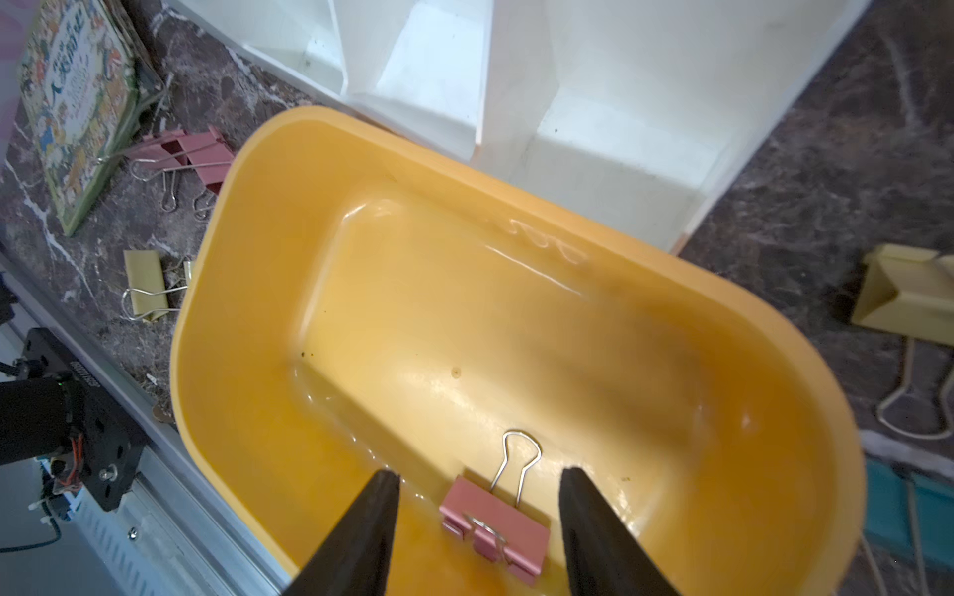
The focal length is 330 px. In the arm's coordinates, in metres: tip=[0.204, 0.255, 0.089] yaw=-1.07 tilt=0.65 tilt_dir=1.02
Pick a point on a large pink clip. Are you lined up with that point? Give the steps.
Large pink clip: at (512, 539)
Where the gripper would land, going straight down: (529, 422)
Offset right in the picture ≈ -0.006 m
Offset up in the picture ≈ -0.046 m
Picture right, in the arm's axes = (cos(yaw), sin(yaw)) = (cos(-1.07), sin(-1.07)) = (0.480, -0.877)
Picture up, in the arm's axes = (-sin(yaw), cos(yaw)) = (0.877, 0.480)
Move = offset right · picture right + offset up · picture up = -0.006 · (0.480, -0.877) + (-0.046) · (0.877, 0.480) = (-0.043, -0.017) m
New position = tip + move = (0.204, 0.255) + (-0.043, -0.017) = (0.161, 0.238) m
Distance to move = √((-0.043)² + (-0.017)²) = 0.046 m
Lined up (within 0.02 m)? 0.046 ≥ 0.02, so no
